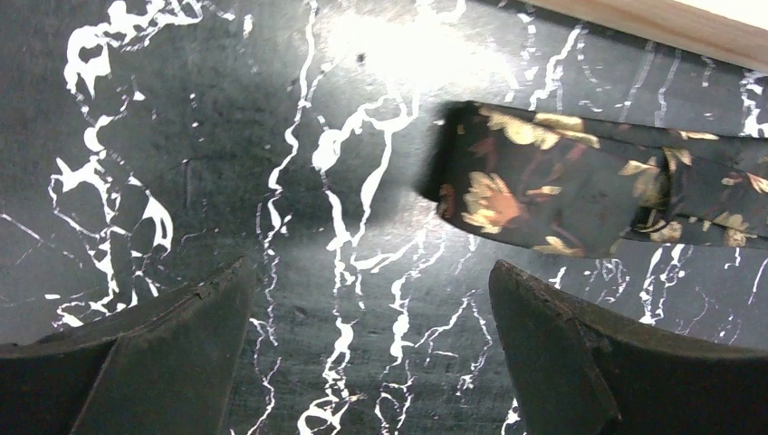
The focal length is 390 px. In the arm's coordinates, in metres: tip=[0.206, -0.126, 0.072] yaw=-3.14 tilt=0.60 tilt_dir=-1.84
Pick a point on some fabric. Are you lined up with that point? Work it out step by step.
Fabric: pixel (561, 185)
Where the gripper would land if lowered straight down: (351, 221)
Offset right in the image ≈ 0.081 m
Offset up in the image ≈ 0.028 m
Image right, in the arm's axes = (cos(yaw), sin(yaw)) = (cos(-3.14), sin(-3.14)) = (-1.000, -0.002)
Image up, in the arm's axes = (-sin(yaw), cos(yaw)) = (0.002, -1.000)
Move = offset right × image right + offset up × image up = 0.081 × (-1.000, -0.002) + 0.028 × (0.002, -1.000) = (-0.081, -0.028) m
New position = tip + move = (0.206, -0.126) + (-0.081, -0.028) = (0.125, -0.154) m
Distance to move = √((-0.081)² + (-0.028)²) = 0.086 m
Lined up (within 0.02 m)? 0.086 ≥ 0.02, so no
